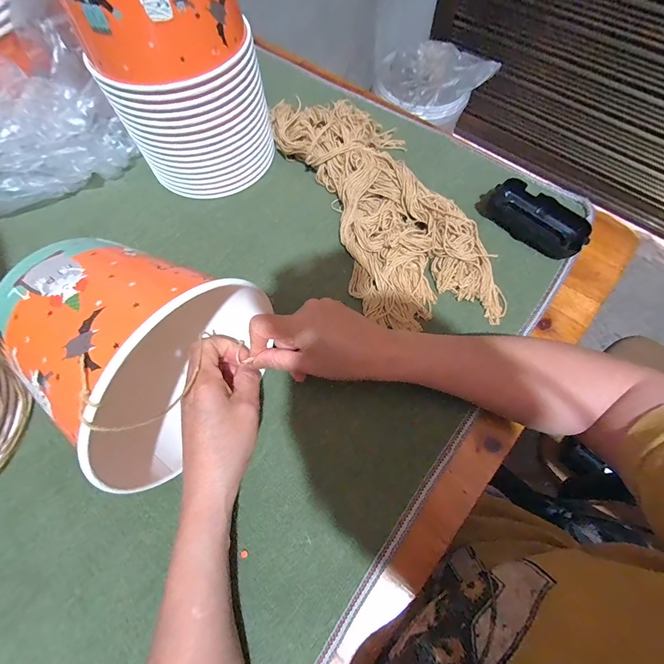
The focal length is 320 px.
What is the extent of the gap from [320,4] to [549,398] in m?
1.099

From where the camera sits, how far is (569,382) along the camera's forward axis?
0.881ft

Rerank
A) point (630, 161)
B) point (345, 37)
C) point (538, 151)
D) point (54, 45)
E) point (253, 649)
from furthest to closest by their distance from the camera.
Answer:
point (538, 151) → point (630, 161) → point (345, 37) → point (54, 45) → point (253, 649)

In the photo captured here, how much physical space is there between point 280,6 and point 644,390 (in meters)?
1.024

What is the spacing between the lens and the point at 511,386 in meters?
0.272

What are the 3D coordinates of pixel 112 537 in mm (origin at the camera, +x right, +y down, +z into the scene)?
(-183, 172, 269)

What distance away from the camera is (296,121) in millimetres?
402

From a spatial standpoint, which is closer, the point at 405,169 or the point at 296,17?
the point at 405,169

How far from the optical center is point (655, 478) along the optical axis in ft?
0.723

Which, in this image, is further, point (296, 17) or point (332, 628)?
point (296, 17)

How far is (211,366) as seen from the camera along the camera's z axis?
263 mm

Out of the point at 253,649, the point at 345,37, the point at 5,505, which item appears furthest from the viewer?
the point at 345,37

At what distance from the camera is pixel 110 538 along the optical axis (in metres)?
0.269

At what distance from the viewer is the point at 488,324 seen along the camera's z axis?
34.1 centimetres

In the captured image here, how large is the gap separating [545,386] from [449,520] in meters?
0.142

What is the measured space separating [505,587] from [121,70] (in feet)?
1.723

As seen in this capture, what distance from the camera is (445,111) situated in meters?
1.029

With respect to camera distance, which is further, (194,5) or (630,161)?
(630,161)

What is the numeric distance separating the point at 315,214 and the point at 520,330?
27.1 cm

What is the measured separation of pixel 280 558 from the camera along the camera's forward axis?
266 mm

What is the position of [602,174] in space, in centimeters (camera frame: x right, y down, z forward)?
(102.6, -59.7, 122.0)

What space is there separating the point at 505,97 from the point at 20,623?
69.65 inches

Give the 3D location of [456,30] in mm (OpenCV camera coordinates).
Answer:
(484, -1177, 1257)
